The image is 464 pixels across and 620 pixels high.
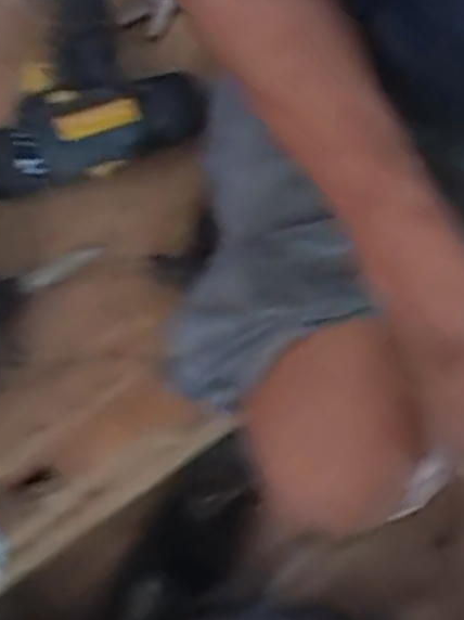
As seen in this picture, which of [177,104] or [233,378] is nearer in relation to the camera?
[233,378]

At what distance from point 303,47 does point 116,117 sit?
7.66 inches

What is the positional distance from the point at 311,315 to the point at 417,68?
0.500 ft

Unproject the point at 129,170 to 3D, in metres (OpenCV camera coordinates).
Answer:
(-0.073, -0.100, 0.526)

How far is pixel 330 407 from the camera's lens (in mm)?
420

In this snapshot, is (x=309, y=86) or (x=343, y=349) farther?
(x=343, y=349)

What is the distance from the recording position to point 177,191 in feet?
1.81

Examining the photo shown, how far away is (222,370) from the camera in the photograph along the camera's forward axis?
43.0 centimetres

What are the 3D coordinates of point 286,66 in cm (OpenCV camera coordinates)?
(2.6, -11.4, 34.3)

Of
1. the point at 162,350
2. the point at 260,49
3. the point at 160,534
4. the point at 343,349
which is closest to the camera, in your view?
the point at 260,49

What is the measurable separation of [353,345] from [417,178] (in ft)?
0.33

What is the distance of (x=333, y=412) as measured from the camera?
1.382ft

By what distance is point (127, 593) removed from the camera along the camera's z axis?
0.69 m

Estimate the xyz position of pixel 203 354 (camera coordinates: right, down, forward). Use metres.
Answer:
(-0.017, 0.025, 0.436)

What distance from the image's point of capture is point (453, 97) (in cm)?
42.2

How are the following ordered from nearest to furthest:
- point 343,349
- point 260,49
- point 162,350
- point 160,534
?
point 260,49, point 343,349, point 162,350, point 160,534

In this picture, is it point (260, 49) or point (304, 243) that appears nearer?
point (260, 49)

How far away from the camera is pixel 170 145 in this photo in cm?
53.4

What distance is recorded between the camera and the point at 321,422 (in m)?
0.42

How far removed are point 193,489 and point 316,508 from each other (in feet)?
1.00

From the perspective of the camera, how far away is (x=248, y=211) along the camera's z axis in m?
0.45
